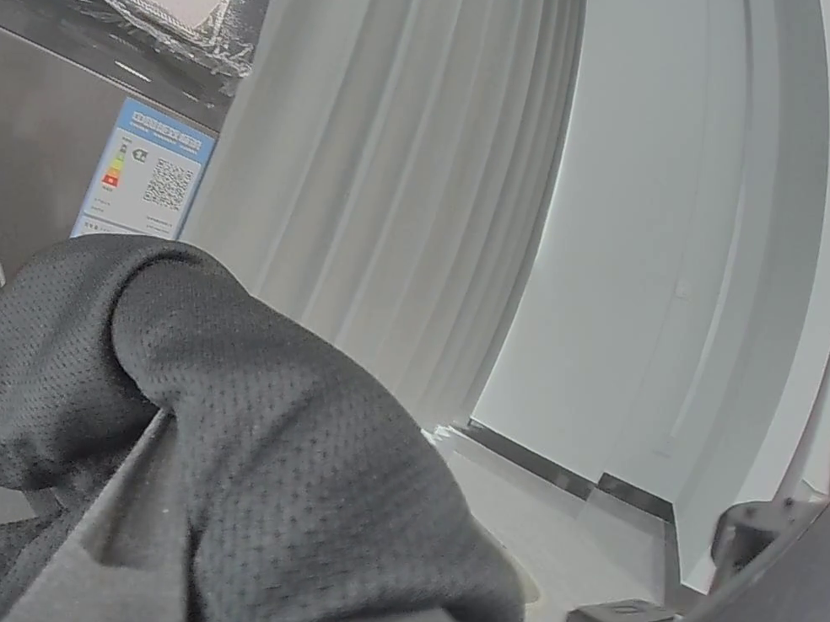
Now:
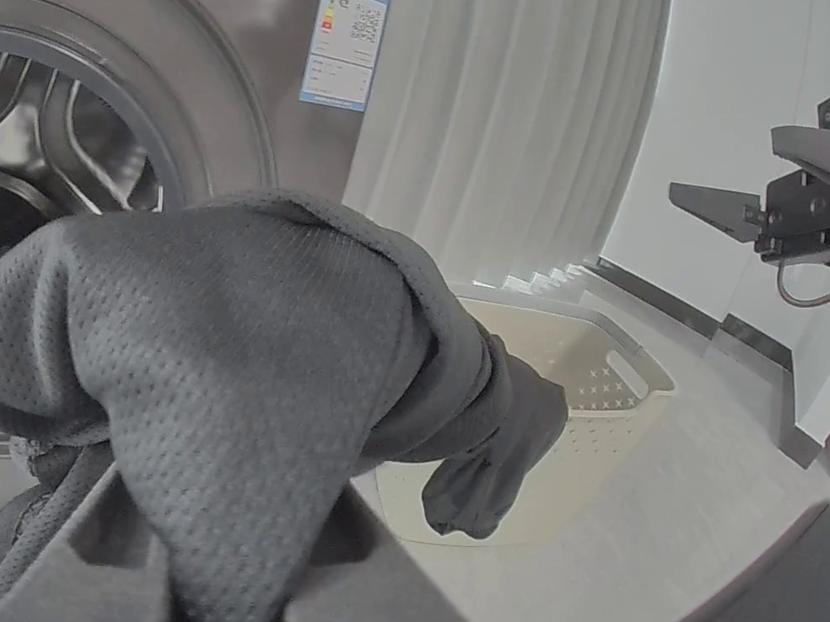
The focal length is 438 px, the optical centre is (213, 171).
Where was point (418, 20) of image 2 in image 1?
[294, 174]
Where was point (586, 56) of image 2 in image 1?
[467, 224]
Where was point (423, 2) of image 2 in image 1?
[301, 157]
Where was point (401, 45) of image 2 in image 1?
[272, 198]
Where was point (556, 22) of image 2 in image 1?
[440, 189]
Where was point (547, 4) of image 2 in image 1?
[432, 171]
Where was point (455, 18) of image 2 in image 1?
[334, 177]
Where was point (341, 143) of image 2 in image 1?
hidden
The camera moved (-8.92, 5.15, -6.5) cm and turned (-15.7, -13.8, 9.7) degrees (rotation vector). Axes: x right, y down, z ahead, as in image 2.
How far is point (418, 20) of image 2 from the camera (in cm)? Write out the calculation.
Match in image 1: (294, 174)
Lens distortion: too large to triangulate
Depth: about 85.4 cm
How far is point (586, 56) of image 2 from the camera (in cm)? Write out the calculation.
Match in image 1: (467, 224)
Lens distortion: too large to triangulate
Depth: about 116.0 cm
